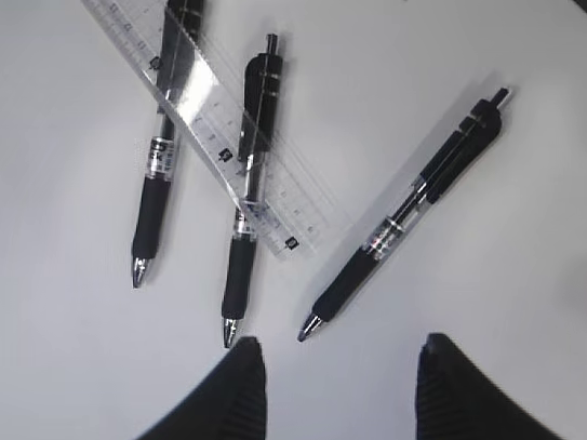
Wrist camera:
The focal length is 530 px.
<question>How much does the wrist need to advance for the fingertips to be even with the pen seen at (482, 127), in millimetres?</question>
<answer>129 millimetres</answer>
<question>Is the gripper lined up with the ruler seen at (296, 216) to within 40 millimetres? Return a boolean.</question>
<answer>true</answer>
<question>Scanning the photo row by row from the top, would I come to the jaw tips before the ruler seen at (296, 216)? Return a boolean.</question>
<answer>false</answer>
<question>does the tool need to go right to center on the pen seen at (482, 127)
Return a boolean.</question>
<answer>true</answer>
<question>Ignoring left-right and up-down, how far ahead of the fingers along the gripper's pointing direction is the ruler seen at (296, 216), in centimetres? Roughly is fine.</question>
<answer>12 centimetres</answer>
